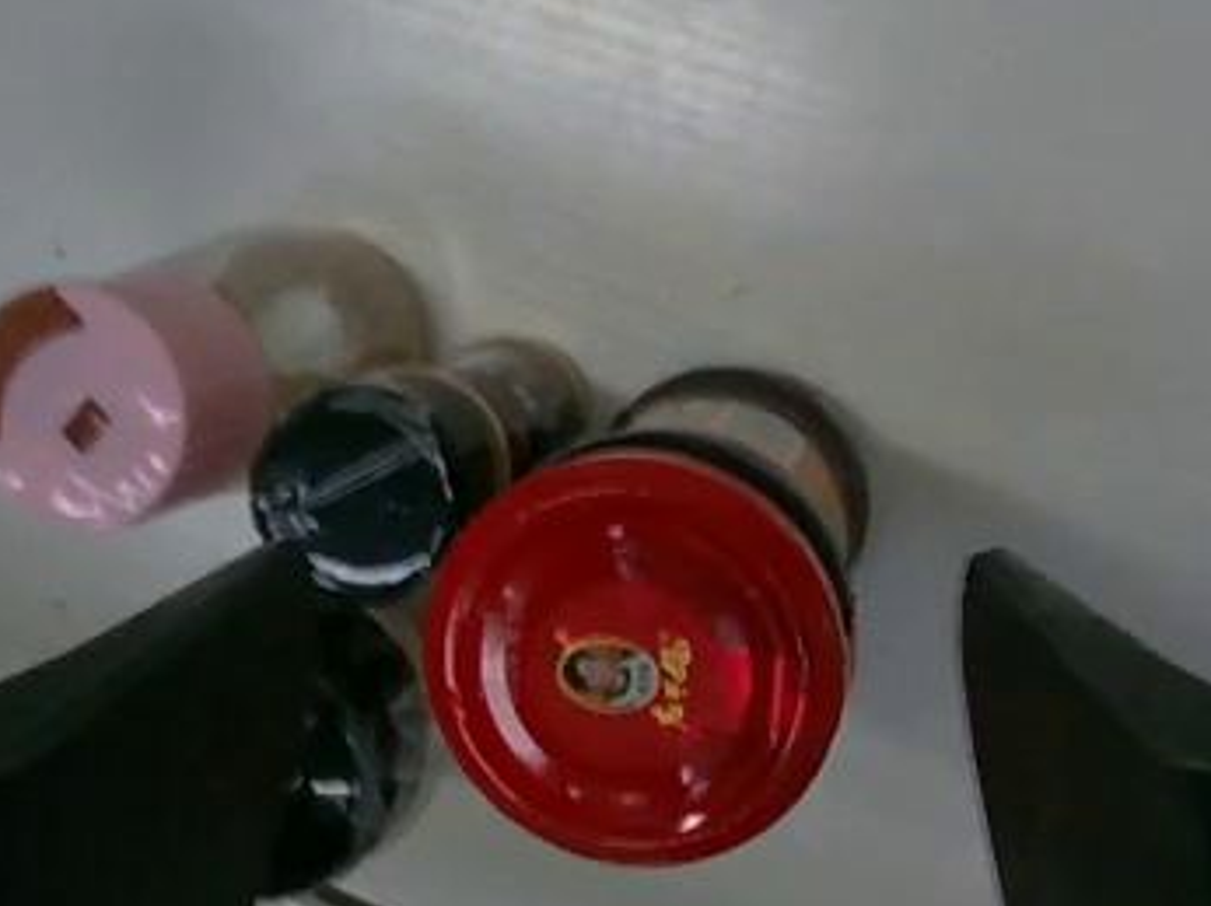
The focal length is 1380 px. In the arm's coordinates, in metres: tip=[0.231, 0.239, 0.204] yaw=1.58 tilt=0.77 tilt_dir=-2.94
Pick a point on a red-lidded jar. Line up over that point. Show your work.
Red-lidded jar: pixel (635, 631)
Going straight down, the gripper lands at: (727, 481)
Error right in the image ≈ -0.013 m
Error up in the image ≈ -0.023 m
Image right, in the arm's axes = (cos(yaw), sin(yaw)) = (cos(1.58), sin(1.58)) = (-0.009, 1.000)
Image up, in the arm's axes = (-sin(yaw), cos(yaw)) = (-1.000, -0.009)
Move = error right × image right + error up × image up = -0.013 × (-0.009, 1.000) + (-0.023) × (-1.000, -0.009) = (0.023, -0.013) m
Goal = tip + move = (0.231, 0.239) + (0.023, -0.013) = (0.254, 0.226) m
Length of the move = √(0.023² + (-0.013)²) = 0.026 m
Lined up already (within 0.02 m)? 0.026 ≥ 0.02, so no
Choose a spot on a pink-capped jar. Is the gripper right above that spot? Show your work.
Pink-capped jar: pixel (120, 397)
Going straight down, the gripper lands at: (727, 481)
Error right in the image ≈ -0.115 m
Error up in the image ≈ 0.008 m
Image right, in the arm's axes = (cos(yaw), sin(yaw)) = (cos(1.58), sin(1.58)) = (-0.009, 1.000)
Image up, in the arm's axes = (-sin(yaw), cos(yaw)) = (-1.000, -0.009)
Move = error right × image right + error up × image up = -0.115 × (-0.009, 1.000) + 0.008 × (-1.000, -0.009) = (-0.007, -0.115) m
Goal = tip + move = (0.231, 0.239) + (-0.007, -0.115) = (0.224, 0.124) m
Length of the move = √((-0.007)² + (-0.115)²) = 0.115 m
Lined up (within 0.02 m)? 0.115 ≥ 0.02, so no
